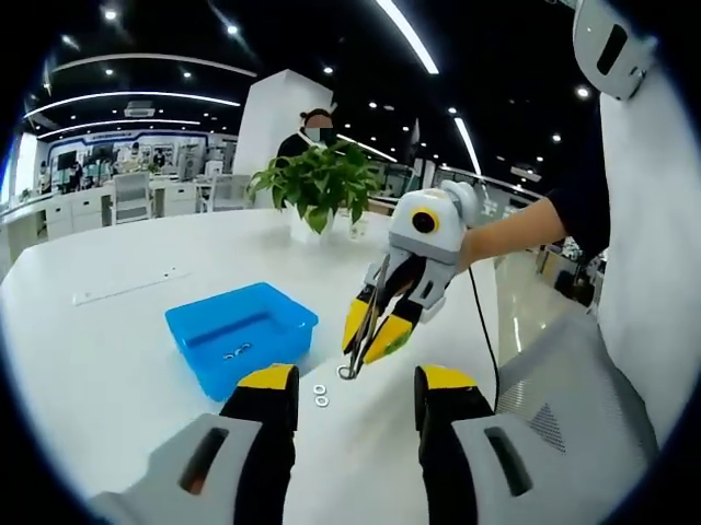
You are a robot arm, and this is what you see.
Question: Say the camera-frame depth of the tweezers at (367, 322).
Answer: 18.7 cm.

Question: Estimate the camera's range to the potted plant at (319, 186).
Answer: 55.3 cm, roughly.

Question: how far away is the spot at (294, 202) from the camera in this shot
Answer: The spot at (294, 202) sits about 59.5 cm away.

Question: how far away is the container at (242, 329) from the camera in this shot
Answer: 29.3 cm from the camera.

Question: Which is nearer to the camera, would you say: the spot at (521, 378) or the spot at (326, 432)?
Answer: It looks like the spot at (326, 432) is nearer.

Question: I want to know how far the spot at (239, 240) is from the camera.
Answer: Estimated at 64.7 cm.

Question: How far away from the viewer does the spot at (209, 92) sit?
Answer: 303.8 cm.

